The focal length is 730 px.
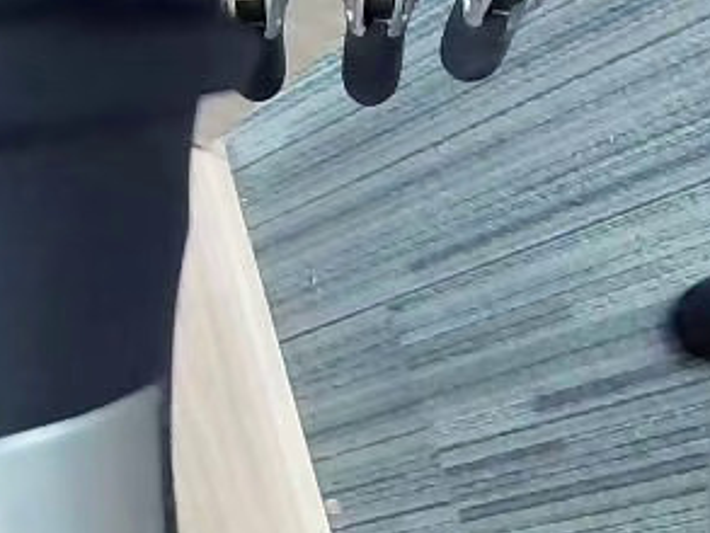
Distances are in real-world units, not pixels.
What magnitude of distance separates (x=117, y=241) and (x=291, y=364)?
639 millimetres

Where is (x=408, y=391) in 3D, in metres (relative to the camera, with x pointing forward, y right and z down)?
(0.653, 0.045, 0.110)

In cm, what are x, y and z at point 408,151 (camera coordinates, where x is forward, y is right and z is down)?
(67.6, 4.7, -10.5)

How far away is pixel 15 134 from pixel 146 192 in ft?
0.04

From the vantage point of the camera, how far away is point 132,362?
0.07 meters

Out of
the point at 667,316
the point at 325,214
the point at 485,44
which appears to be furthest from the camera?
the point at 325,214

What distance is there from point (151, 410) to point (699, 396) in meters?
0.58

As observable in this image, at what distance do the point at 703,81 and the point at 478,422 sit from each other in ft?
1.05

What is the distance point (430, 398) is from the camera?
2.121ft

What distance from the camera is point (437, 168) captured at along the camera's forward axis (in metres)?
0.67

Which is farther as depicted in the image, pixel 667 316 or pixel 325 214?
pixel 325 214

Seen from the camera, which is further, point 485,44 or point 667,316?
point 667,316

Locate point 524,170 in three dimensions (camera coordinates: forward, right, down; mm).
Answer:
(637, 140, -81)

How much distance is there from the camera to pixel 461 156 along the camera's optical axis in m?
0.66

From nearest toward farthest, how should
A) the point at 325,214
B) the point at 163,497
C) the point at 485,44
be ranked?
1. the point at 163,497
2. the point at 485,44
3. the point at 325,214

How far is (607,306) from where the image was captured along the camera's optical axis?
60.4cm

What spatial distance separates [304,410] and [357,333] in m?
0.09

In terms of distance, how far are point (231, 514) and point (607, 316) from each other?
13.94 inches

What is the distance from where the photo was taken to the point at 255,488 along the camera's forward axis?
0.63m

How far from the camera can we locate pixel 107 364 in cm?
6.7

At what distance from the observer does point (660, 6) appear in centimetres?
61.1

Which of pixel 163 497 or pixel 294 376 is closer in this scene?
pixel 163 497

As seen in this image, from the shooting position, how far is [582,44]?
63.0 centimetres
